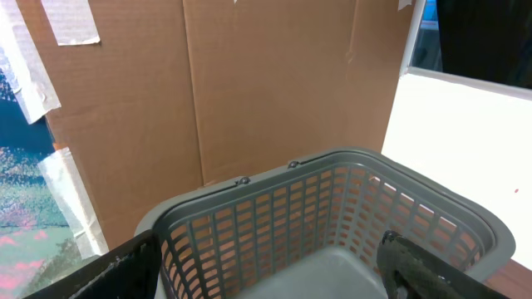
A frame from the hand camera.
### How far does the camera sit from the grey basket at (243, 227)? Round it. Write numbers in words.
forty-four centimetres

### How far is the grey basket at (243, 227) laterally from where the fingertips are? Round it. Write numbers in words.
four centimetres left

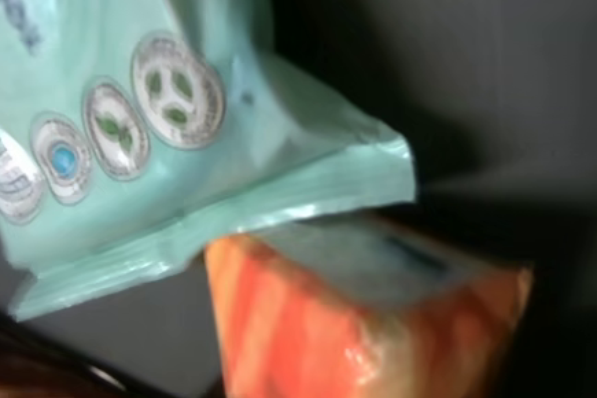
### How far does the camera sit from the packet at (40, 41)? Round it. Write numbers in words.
eight centimetres

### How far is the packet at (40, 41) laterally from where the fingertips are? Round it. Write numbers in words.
five centimetres left

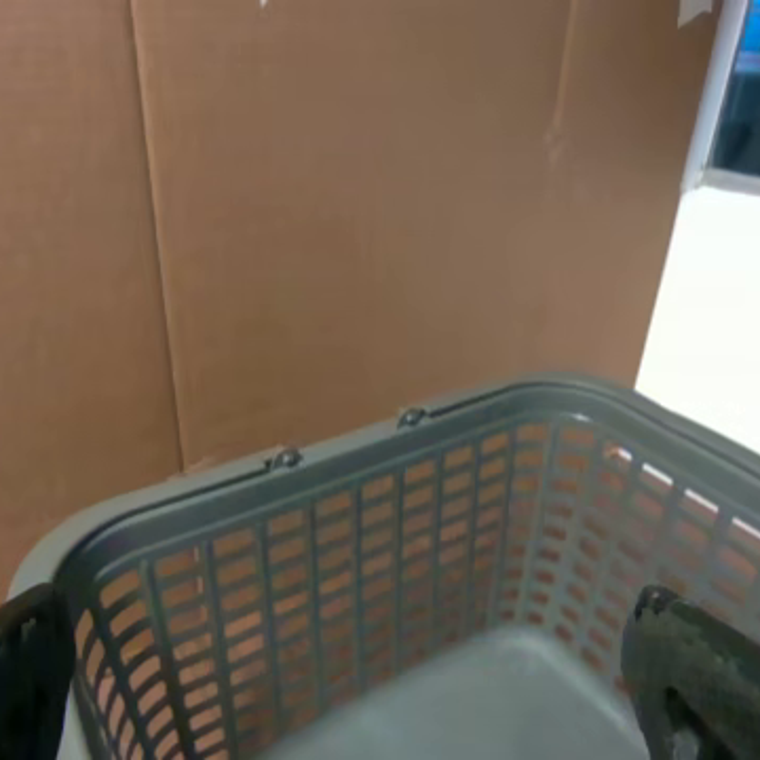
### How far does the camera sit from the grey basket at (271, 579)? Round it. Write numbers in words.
forty-three centimetres

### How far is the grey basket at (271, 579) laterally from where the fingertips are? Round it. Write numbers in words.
five centimetres left

